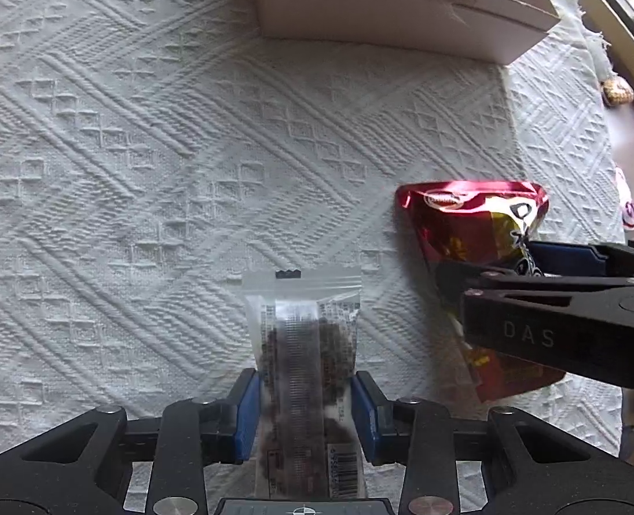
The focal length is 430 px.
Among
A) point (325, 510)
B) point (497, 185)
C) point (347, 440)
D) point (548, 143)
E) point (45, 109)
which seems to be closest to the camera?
point (325, 510)

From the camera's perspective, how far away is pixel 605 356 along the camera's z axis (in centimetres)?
10.0

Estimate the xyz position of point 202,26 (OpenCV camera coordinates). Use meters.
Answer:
(-0.064, -0.133, 0.217)

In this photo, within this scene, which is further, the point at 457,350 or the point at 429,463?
the point at 457,350

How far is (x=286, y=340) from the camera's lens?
0.15 meters

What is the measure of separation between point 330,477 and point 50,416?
0.398 feet

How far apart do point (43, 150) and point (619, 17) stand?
2.09 meters

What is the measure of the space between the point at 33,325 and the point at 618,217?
0.42 m

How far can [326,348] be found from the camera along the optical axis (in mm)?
151

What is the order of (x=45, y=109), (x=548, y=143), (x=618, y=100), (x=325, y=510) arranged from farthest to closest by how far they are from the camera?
(x=618, y=100)
(x=548, y=143)
(x=45, y=109)
(x=325, y=510)

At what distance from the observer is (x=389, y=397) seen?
208mm

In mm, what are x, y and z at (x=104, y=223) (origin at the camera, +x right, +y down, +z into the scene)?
(-96, -17, 180)

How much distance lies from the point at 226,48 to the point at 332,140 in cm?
8.0

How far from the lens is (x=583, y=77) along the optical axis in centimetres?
34.2

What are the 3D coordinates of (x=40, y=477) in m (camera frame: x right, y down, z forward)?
(-0.048, 0.038, 0.057)

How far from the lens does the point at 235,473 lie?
16.9 cm

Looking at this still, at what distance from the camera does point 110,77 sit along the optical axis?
0.19 meters

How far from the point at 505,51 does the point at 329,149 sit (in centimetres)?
17.3

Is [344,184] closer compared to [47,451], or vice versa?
[47,451]

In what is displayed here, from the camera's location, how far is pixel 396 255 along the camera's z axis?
228mm

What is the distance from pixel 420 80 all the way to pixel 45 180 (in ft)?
0.75

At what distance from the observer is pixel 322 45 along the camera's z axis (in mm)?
242

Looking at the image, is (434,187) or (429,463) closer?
(429,463)
